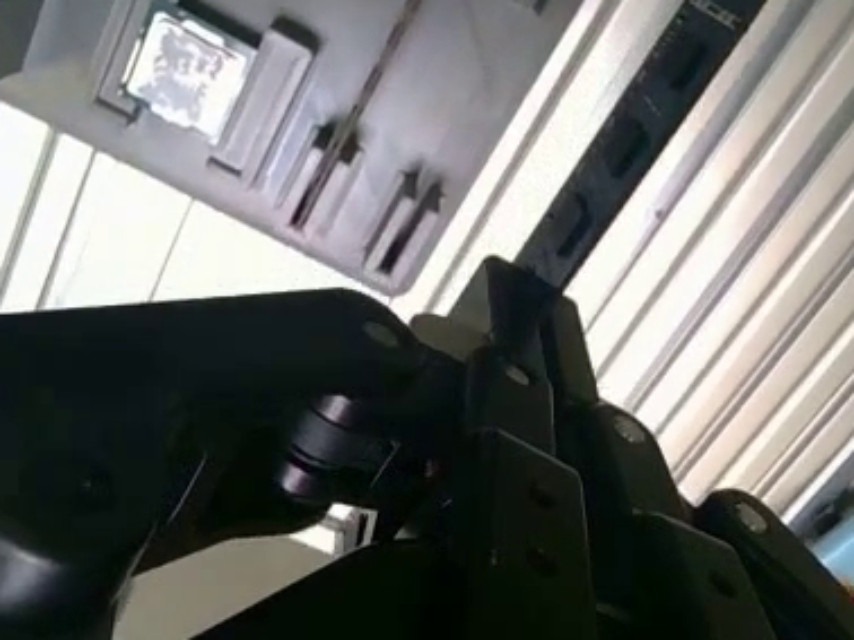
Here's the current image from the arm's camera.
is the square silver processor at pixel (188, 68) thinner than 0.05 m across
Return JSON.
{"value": true}
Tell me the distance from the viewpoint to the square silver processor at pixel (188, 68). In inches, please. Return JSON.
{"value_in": 12.0}
